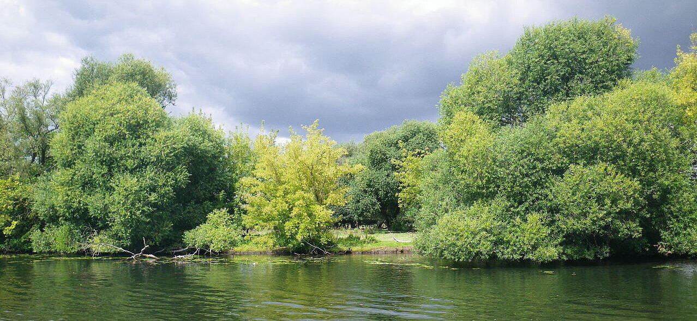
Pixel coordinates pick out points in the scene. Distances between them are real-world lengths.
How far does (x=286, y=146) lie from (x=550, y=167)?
25975mm

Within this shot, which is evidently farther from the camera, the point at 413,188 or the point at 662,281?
the point at 413,188

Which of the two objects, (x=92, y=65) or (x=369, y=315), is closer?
(x=369, y=315)

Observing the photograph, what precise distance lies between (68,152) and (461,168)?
38.3 metres

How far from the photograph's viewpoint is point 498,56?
155 feet

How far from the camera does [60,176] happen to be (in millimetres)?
45281

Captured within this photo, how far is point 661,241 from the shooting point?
35875 mm

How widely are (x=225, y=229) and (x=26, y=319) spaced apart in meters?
29.2

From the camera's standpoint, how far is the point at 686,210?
3322 centimetres

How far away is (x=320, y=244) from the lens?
46.8 m

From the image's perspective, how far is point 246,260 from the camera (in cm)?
4012

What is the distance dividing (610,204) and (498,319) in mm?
20709

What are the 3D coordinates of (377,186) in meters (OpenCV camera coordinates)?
(4.05, 3.74, 65.19)

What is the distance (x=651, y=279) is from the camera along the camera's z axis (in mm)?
24266

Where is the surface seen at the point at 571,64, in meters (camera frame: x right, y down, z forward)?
(20.37, -8.73, 42.03)

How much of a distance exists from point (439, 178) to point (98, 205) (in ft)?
104

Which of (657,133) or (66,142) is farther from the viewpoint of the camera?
(66,142)

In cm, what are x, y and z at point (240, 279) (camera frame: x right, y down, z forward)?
(-625, 688, 2659)

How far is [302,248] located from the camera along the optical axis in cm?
4653

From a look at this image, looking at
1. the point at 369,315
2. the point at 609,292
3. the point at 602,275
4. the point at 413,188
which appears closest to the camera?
the point at 369,315

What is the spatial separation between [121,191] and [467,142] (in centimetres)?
3153

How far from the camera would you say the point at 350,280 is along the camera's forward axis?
1021 inches

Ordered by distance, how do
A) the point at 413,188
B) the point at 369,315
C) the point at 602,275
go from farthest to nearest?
the point at 413,188
the point at 602,275
the point at 369,315
